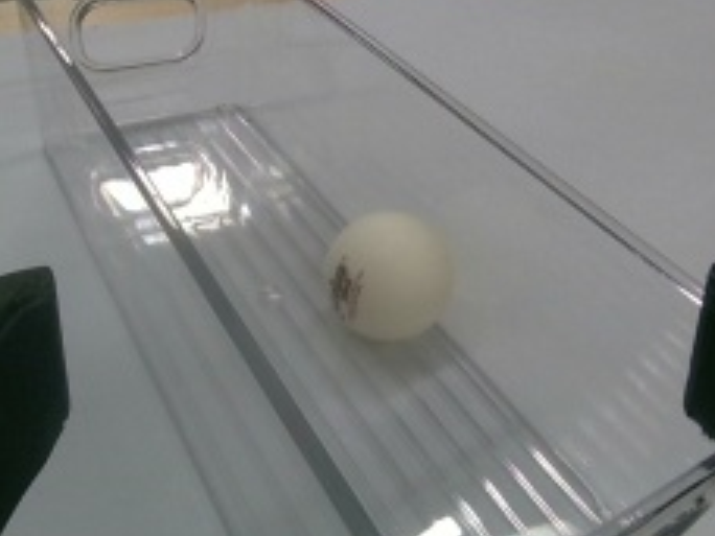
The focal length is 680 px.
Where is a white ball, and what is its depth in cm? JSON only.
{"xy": [387, 258], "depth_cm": 19.7}
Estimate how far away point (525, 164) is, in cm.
17.9
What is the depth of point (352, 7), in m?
0.436
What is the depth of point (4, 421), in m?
0.074
